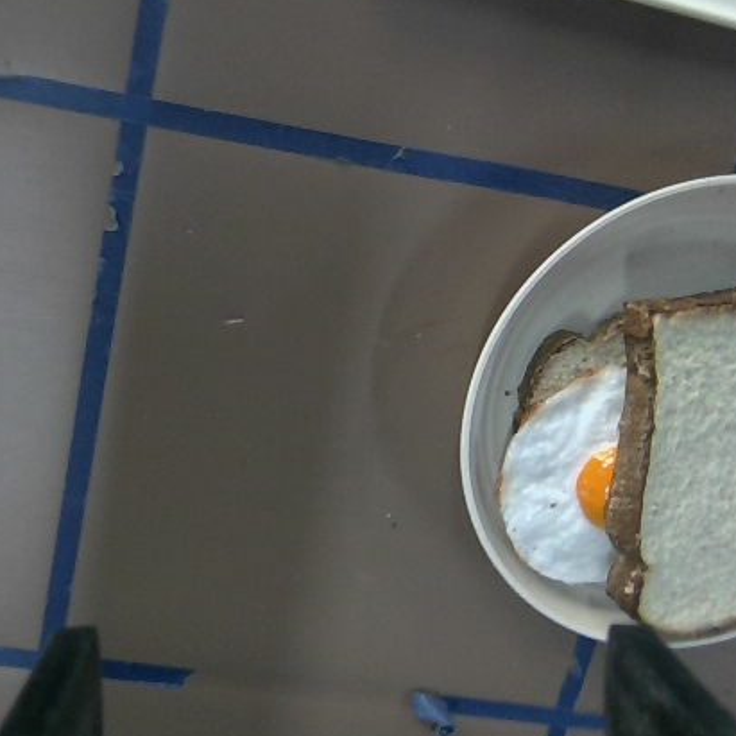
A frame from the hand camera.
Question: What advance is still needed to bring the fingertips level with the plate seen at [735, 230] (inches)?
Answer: 7.0

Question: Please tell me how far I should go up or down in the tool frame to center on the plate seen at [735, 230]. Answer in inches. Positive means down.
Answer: -3.4

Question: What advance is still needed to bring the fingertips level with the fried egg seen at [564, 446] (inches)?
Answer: 6.8

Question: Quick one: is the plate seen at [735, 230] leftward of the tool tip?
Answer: No

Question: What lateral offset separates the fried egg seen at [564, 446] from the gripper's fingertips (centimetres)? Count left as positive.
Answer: -10.0

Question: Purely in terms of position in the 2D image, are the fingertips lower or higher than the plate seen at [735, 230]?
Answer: Lower

